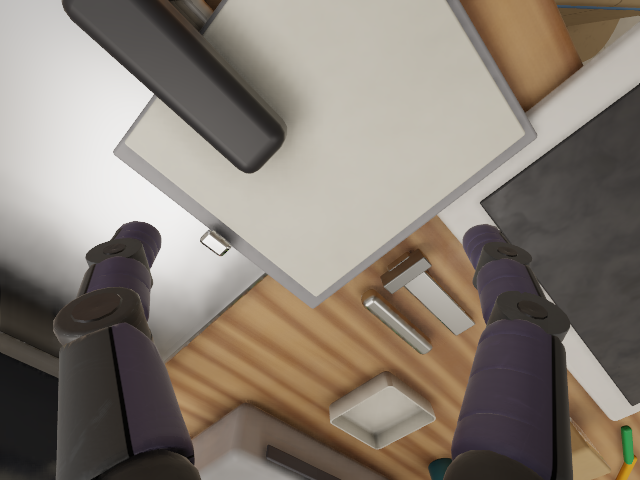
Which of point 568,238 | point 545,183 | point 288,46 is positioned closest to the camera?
point 288,46

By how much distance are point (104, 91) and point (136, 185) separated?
8.5 centimetres

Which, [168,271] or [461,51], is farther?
[168,271]

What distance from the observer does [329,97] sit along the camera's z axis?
264 millimetres

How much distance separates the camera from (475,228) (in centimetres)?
13.4

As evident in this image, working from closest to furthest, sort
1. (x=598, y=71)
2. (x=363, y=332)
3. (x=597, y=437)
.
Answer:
(x=598, y=71) < (x=363, y=332) < (x=597, y=437)

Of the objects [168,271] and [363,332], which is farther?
[363,332]

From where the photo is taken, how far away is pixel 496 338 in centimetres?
7.8

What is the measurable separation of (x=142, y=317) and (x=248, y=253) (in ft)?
0.852

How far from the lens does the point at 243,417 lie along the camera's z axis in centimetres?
48.5

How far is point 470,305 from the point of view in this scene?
431 millimetres

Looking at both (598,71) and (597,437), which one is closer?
(598,71)

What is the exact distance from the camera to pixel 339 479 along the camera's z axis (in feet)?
1.745

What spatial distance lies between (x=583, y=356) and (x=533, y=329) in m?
0.533

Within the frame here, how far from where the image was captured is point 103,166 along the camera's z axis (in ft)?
0.986

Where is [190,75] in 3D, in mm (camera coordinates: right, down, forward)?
(-88, -111, 209)

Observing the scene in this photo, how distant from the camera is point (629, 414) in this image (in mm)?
541

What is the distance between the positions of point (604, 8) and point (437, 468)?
89.2cm

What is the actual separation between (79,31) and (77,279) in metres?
0.260

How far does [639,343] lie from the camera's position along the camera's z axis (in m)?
0.445

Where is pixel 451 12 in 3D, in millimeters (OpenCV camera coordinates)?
(101, -175, 238)

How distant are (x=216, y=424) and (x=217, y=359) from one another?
0.141 meters

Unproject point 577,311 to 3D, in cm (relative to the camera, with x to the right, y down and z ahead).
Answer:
(34.1, 9.5, 40.9)
